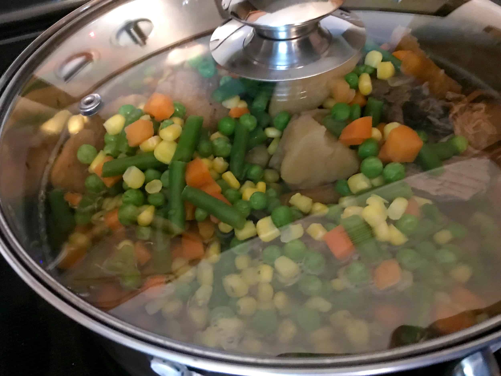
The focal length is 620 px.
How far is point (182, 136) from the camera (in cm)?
24.1
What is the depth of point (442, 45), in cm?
26.0
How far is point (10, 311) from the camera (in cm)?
26.3
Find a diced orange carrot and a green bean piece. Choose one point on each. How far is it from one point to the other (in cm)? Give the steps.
Diced orange carrot: pixel (402, 145), depth ≈ 23.0 cm
Green bean piece: pixel (177, 194), depth ≈ 22.9 cm
Difference in the image plane ≈ 8.5 cm
Depth difference = 23.0 - 22.9 = 0.1 cm
Total distance = sqrt(difference in the image plane^2 + depth difference^2) = sqrt(8.5^2 + 0.1^2) = 8.5 cm
